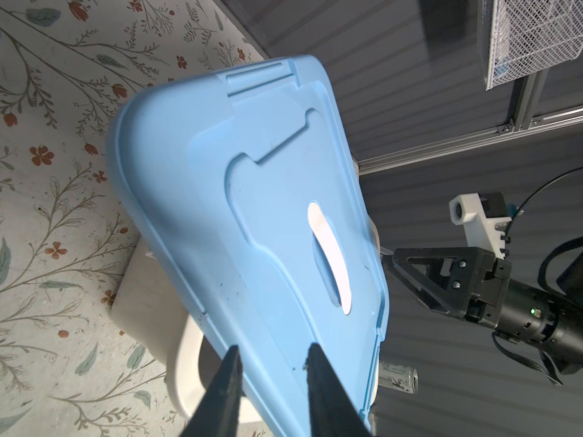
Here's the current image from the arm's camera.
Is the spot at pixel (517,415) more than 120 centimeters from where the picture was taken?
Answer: No
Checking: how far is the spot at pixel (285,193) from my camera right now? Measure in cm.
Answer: ~17.6 centimeters
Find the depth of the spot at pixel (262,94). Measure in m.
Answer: ~0.163 meters
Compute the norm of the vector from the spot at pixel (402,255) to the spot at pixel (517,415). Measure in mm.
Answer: ~680 millimeters
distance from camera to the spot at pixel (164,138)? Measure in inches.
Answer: ~3.6 inches
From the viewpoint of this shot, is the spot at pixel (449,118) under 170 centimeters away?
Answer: Yes
